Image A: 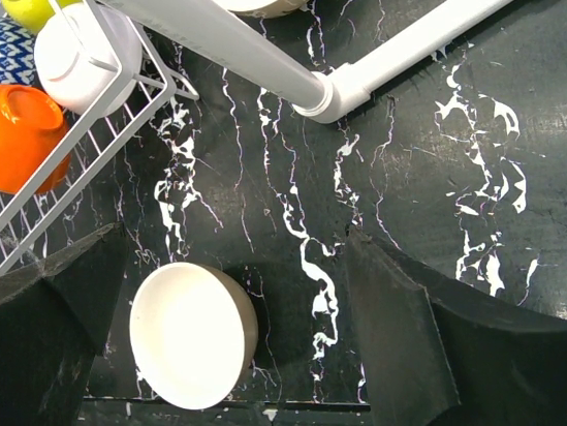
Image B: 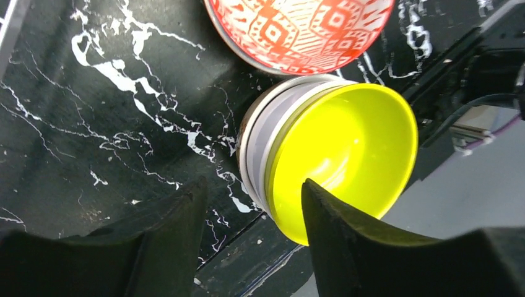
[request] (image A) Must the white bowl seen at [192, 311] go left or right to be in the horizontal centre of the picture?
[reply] right
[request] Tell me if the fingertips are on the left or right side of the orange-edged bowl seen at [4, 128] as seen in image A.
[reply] right
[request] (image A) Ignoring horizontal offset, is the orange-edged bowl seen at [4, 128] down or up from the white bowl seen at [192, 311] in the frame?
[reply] up
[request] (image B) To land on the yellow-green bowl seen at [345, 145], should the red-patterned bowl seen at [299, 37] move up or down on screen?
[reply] down
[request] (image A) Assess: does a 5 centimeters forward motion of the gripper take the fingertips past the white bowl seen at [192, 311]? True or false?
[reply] False
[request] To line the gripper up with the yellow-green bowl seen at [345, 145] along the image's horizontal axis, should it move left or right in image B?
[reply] right
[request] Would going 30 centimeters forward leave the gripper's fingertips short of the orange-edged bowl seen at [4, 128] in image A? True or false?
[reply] False
